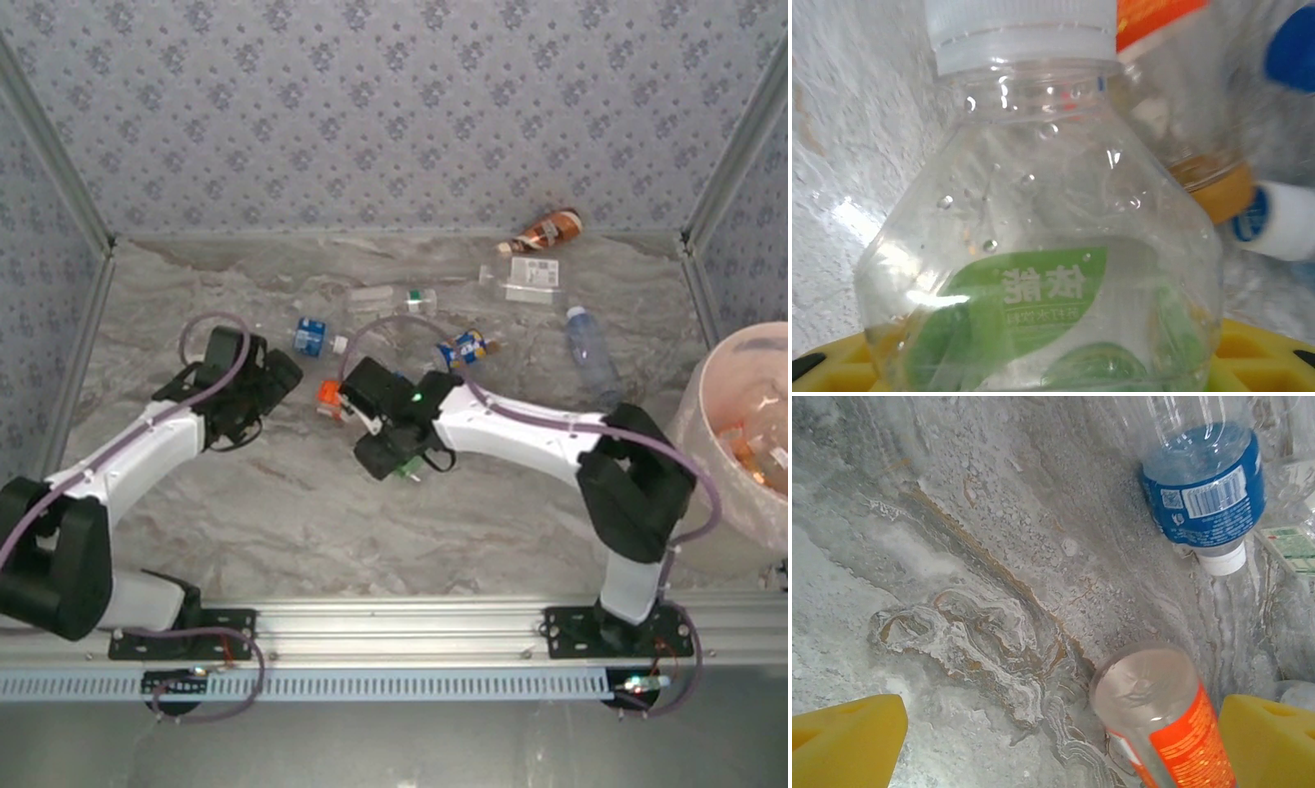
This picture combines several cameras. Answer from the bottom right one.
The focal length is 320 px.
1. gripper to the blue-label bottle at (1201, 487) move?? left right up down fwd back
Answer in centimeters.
Right 6.9 cm; up 5.1 cm; forward 9.9 cm
